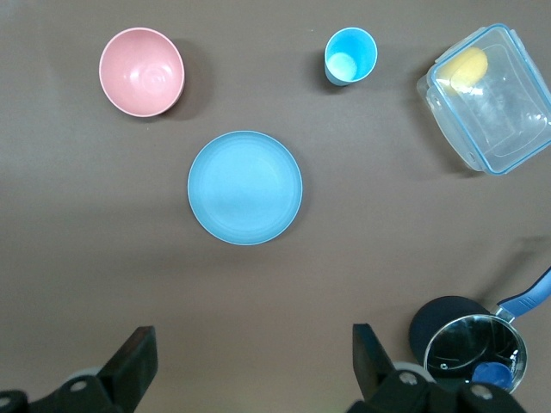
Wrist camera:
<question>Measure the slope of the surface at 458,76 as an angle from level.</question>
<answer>Approximately 7 deg</answer>
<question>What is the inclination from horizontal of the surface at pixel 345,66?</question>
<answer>Approximately 9 deg</answer>
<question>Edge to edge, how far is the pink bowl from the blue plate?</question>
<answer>Approximately 3 in</answer>
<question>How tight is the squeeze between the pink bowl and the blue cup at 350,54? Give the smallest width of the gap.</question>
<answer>Approximately 9 in</answer>
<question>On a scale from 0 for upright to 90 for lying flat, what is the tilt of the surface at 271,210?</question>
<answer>Approximately 87 deg</answer>
